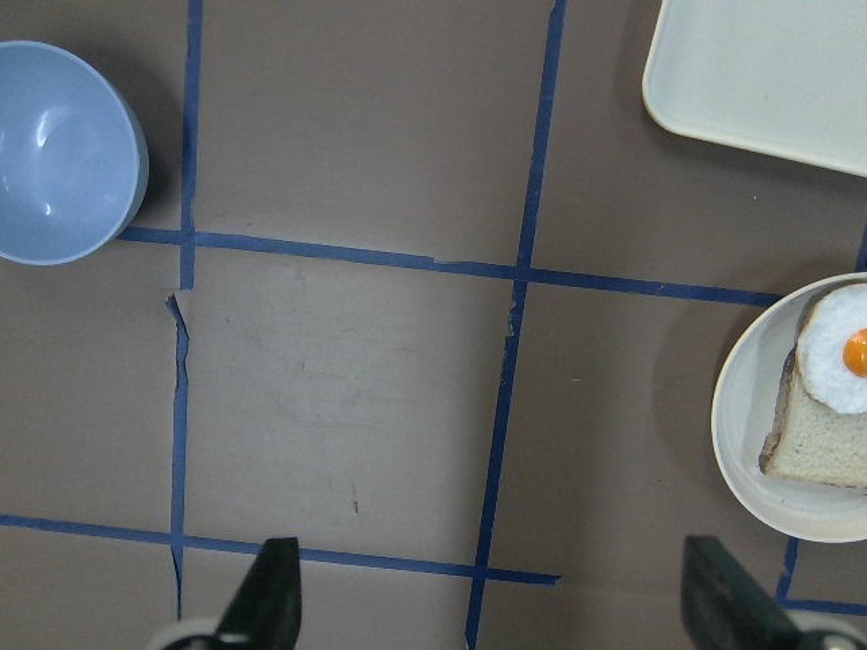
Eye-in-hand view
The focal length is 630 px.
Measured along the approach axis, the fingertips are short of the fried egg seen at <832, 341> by 27.2cm.
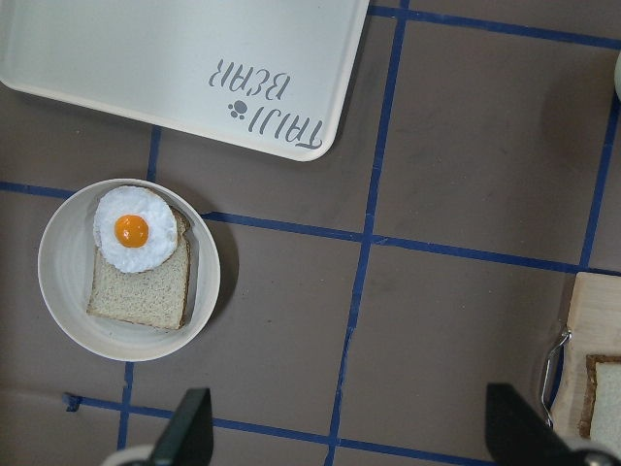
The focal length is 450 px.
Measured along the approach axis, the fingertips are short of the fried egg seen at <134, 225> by 31.8cm.
